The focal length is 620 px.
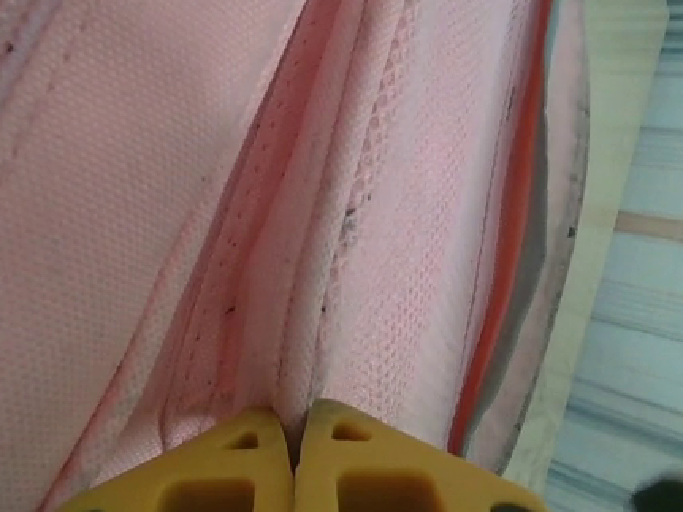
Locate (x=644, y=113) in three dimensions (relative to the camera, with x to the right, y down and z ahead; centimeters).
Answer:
(34.4, -16.3, 72.6)

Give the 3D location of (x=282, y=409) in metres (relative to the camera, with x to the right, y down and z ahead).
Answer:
(-0.008, 0.021, 0.087)

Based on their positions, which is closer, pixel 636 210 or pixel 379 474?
pixel 379 474

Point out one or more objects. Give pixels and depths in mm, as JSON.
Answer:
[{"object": "pink fabric", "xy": [325, 232], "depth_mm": 90}]

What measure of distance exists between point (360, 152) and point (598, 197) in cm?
59.7

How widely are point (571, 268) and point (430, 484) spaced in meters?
0.567

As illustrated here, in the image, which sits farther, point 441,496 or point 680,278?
point 680,278

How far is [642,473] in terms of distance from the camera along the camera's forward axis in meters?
0.681

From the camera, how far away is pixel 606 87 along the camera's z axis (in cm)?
57.6

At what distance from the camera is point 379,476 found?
2.94 inches

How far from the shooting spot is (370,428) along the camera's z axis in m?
0.084

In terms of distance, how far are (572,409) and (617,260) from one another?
177 mm

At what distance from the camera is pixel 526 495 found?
2.75 inches

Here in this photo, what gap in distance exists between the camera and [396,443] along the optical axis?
0.080 metres

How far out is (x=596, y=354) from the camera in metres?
0.729

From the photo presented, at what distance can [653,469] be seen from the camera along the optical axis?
0.678m
